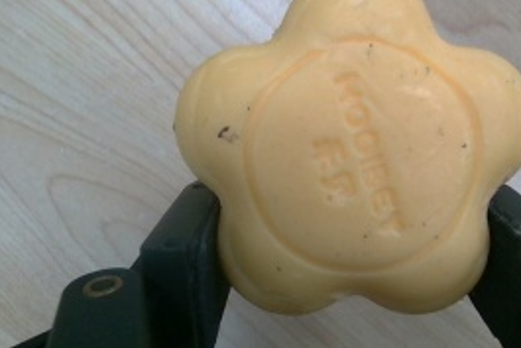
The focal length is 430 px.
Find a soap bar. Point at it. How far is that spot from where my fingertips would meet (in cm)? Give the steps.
Where the fingertips would meet: at (353, 217), depth ≈ 11.2 cm
Soap bar: at (356, 124), depth ≈ 6.6 cm
Forward = object depth - fingertip depth = 6.6 - 11.2 = -4.6 cm
Right of the fingertips ≈ -0.3 cm
Down from the fingertips ≈ -1.7 cm
Straight-line distance = √(forward² + right² + down²) = √((-4.6)² + (-0.3)² + (-1.7)²) = 4.9 cm
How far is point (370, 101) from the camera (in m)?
0.066
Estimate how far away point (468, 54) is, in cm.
7.2
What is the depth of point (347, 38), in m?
0.066
